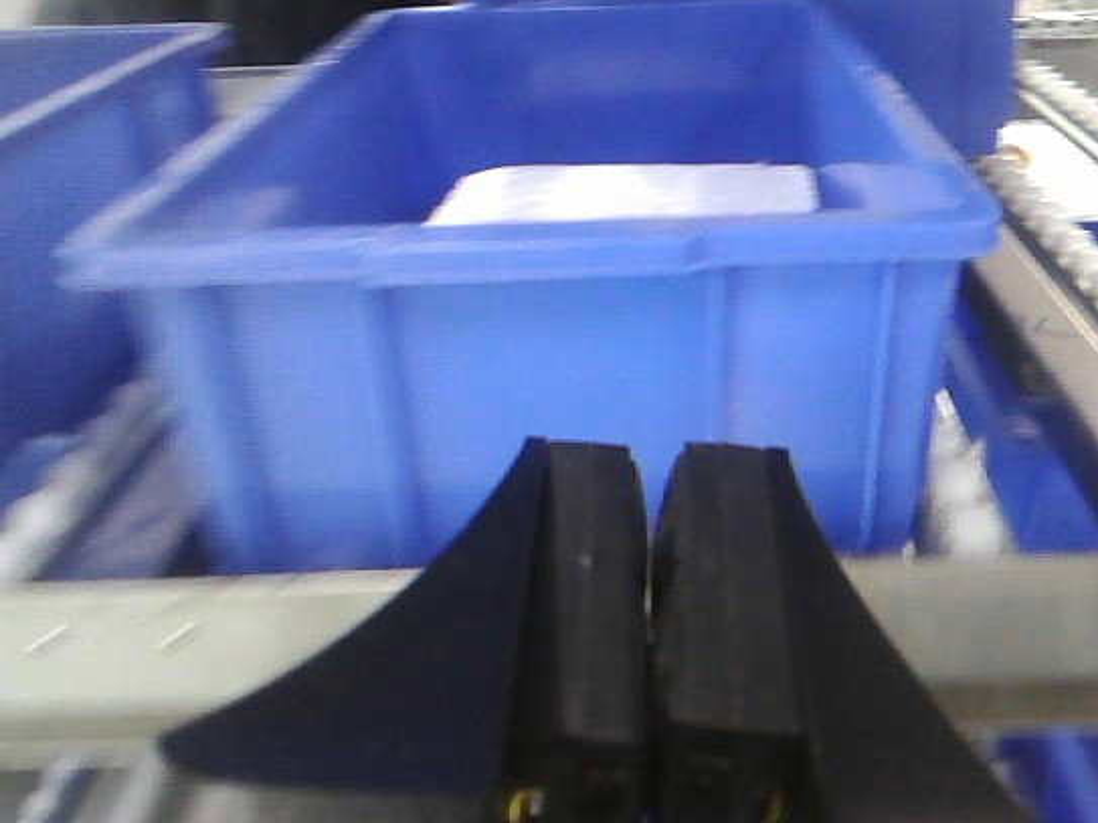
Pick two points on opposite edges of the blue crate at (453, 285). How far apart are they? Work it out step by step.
Real size ≈ 31.5 cm
Edge pixels: (135, 297), (958, 268)
Size in pixels = √((958 - 135)² + (297 - 268)²) = 824 px
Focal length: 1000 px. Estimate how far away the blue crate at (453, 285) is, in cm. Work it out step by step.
Distance from the camera = focal length · real size / size in pixels = 1000 · 31.5 / 824 = 38.2 cm
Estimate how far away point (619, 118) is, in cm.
81.6
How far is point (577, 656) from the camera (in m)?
0.085
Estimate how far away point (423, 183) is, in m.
0.774
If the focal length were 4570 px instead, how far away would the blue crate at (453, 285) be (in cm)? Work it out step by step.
Distance from the camera = focal length · real size / size in pixels = 4570 · 31.5 / 824 = 174.7 cm
